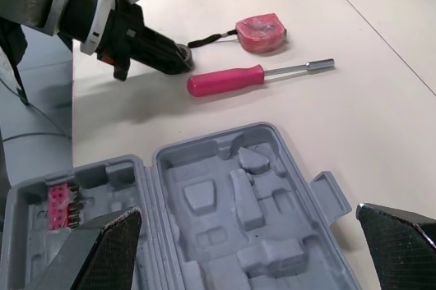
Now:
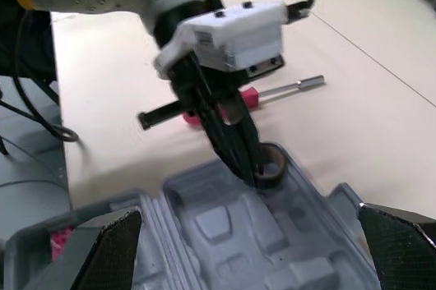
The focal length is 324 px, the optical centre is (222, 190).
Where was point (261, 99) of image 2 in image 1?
[266, 78]
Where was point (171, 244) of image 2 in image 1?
[156, 210]
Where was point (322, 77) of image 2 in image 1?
[332, 61]
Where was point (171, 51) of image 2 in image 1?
moved
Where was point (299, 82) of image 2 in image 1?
[307, 64]
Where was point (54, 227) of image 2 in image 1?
[53, 182]
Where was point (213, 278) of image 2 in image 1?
[191, 246]
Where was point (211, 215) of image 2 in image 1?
[198, 187]
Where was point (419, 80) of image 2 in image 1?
[432, 73]
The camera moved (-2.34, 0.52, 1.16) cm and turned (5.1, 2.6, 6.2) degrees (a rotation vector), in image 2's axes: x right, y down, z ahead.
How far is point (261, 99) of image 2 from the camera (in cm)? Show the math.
Match in image 1: (266, 78)
Lens distortion: small
With the camera's turn undone = (266, 78) rotated by (-5.1, -2.6, -6.2) degrees = (240, 107)
Shift in x = 240 - 261 = -21 px
Pixels from centre = 240 - 222 = 18 px
Depth = (focal length * move right - pixels from centre * move ahead) / shift = (324 * (-2.34) - 18 * 1.16) / (-21) = (-758.16 - 20.88) / (-21) = -779.04 / (-21) = 37.1 cm
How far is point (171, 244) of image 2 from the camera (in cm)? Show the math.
Match in image 1: (156, 210)
Lens distortion: small
With the camera's turn undone = (156, 210) rotated by (-5.1, -2.6, -6.2) degrees = (144, 247)
Shift in x = 144 - 171 = -27 px
Pixels from centre = 144 - 222 = -78 px
Depth = (focal length * move right - pixels from centre * move ahead) / shift = (324 * (-2.34) - (-78) * 1.16) / (-27) = (-758.16 - (-90.48)) / (-27) = -667.68 / (-27) = 24.7 cm
